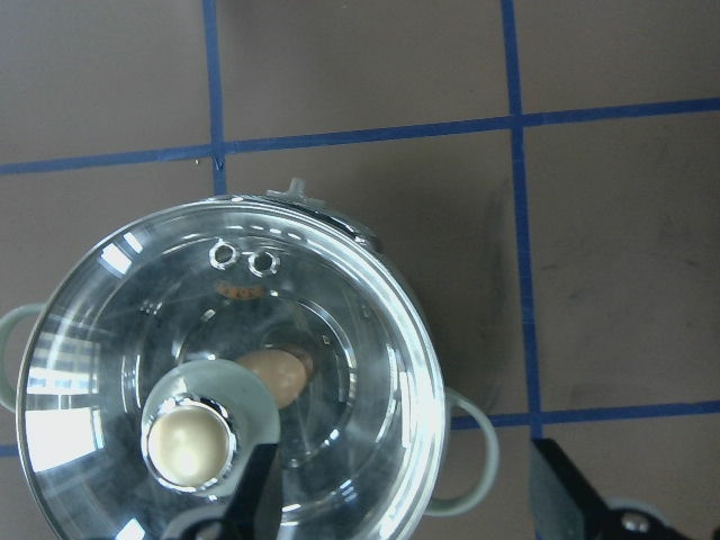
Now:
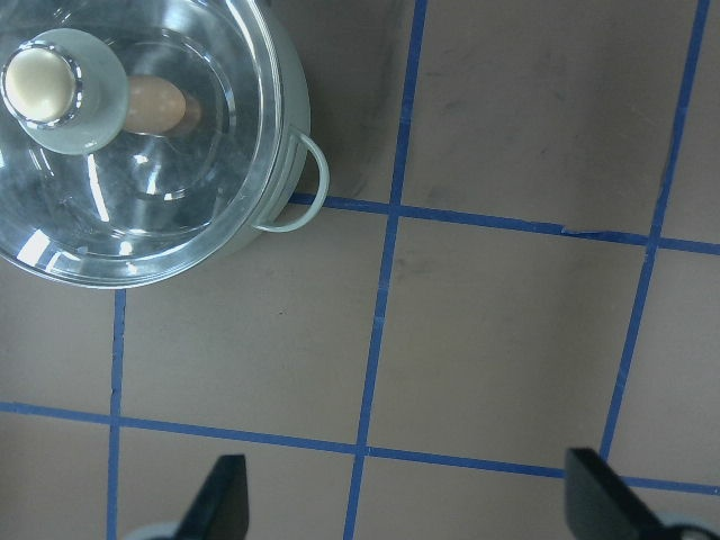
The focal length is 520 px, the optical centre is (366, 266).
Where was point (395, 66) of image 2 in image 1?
[505, 267]
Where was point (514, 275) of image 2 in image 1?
[690, 467]
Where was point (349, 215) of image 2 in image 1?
hidden
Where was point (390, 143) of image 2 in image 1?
[517, 347]
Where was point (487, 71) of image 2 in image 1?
[606, 252]
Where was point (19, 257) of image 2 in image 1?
out of view
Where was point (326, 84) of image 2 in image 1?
[436, 299]
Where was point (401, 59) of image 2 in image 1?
[510, 258]
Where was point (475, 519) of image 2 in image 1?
out of view
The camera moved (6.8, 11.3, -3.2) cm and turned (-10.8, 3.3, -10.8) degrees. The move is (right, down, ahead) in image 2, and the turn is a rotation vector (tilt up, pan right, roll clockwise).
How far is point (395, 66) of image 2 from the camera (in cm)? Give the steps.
Match in image 1: (505, 267)
Lens distortion: small
With the camera's turn undone = (505, 267) rotated by (10.8, -3.3, 10.8) degrees = (482, 193)
Parallax in y = 193 - 66 = 127 px
Pixels from centre = 193 - 266 = -73 px
Depth = (focal length * move down - pixels from centre * move ahead) / parallax = (520 * 11.3 - (-73) * (-3.2)) / 127 = (5876 - 233.6) / 127 = 5642.4 / 127 = 44.4 cm
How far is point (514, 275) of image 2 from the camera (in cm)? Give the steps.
Match in image 1: (690, 467)
Lens distortion: small
With the camera's turn undone = (690, 467) rotated by (10.8, -3.3, 10.8) degrees = (602, 405)
Parallax in y = 405 - 275 = 130 px
Pixels from centre = 405 - 266 = 139 px
Depth = (focal length * move down - pixels from centre * move ahead) / parallax = (520 * 11.3 - 139 * (-3.2)) / 130 = (5876 - (-444.8)) / 130 = 6320.8 / 130 = 48.6 cm
